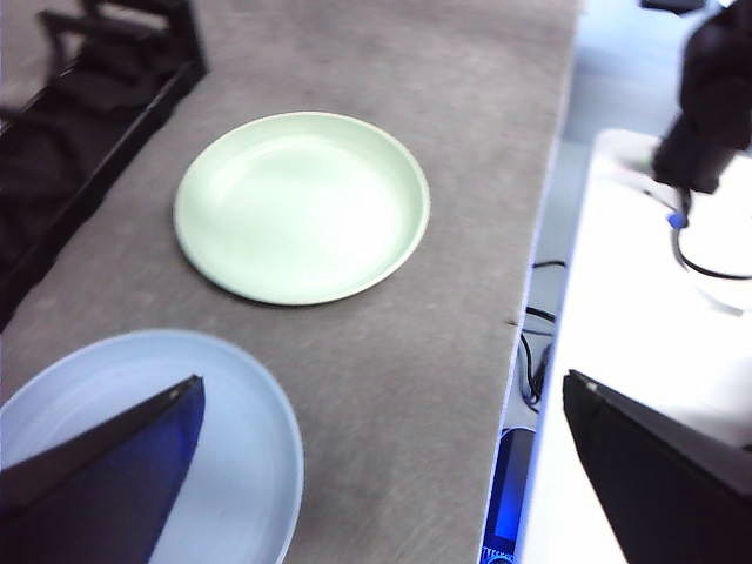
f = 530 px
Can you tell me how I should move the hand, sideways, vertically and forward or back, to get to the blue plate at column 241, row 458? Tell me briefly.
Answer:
It's 9 cm left, 15 cm down and 16 cm forward.
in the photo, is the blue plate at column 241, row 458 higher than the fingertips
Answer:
No.
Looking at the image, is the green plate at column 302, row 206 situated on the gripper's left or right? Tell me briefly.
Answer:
Left, judging by the image.
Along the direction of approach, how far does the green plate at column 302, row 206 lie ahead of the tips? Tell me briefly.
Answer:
33 cm.
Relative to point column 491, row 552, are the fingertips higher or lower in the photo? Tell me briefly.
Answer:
In the photo, the fingertips appear higher than point column 491, row 552.
